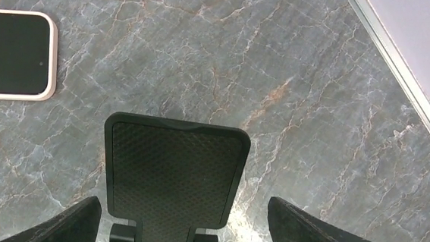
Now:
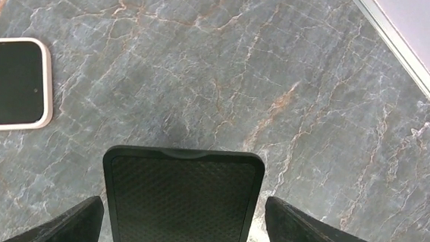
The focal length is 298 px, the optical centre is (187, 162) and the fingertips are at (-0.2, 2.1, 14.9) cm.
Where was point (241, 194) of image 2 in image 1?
[228, 167]
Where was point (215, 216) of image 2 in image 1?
[202, 186]
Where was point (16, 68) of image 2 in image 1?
[23, 40]
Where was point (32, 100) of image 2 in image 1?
[36, 73]
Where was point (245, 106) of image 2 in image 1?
[240, 96]
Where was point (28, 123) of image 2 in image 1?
[31, 94]
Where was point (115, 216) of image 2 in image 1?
[111, 180]
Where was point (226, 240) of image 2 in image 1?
[211, 211]
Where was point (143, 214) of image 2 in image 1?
[137, 179]
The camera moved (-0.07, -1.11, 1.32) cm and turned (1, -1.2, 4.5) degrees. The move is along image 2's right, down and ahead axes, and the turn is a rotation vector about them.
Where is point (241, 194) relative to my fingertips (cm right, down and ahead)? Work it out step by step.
In image 1: (228, 167)
Lens distortion: small
Corrected for the turn = (228, 167) rotated by (-1, 1.2, -4.5) degrees = (235, 169)
Parallax in y = 169 − 194 = -25 px
Pixels from centre = 169 − 162 = 7 px
Depth = (focal length × move down − pixels from centre × move ahead) / parallax = (298 × (-1.11) − 7 × 1.32) / (-25) = (-330.78 − 9.24) / (-25) = -340.02 / (-25) = 13.6 cm
Right of the camera = (x − centre x) × depth / focal length = (241 − 187) × 13.6 / 298 = 2.5 cm
Down from the camera = (y − centre y) × depth / focal length = (194 − 162) × 13.6 / 298 = 1.5 cm
Offset = (right, down, depth) − fingertips = (2.5, 1.5, 13.6) − (-0.2, 2.1, 14.9) = (2.7, -0.6, -1.3) cm
Would closing now pinch that exact spot? maybe
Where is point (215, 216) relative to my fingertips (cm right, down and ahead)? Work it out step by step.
In image 1: (202, 186)
Lens distortion: small
Corrected for the turn = (202, 186) rotated by (-1, 1.2, -4.5) degrees = (210, 190)
Parallax in y = 190 − 216 = -26 px
Pixels from centre = 190 − 162 = 28 px
Depth = (focal length × move down − pixels from centre × move ahead) / parallax = (298 × (-1.11) − 28 × 1.32) / (-26) = (-330.78 − 36.96) / (-26) = -367.74 / (-26) = 14.1 cm
Right of the camera = (x − centre x) × depth / focal length = (215 − 187) × 14.1 / 298 = 1.3 cm
Down from the camera = (y − centre y) × depth / focal length = (216 − 162) × 14.1 / 298 = 2.6 cm
Offset = (right, down, depth) − fingertips = (1.3, 2.6, 14.1) − (-0.2, 2.1, 14.9) = (1.5, 0.5, -0.8) cm
Would closing now pinch that exact spot? yes
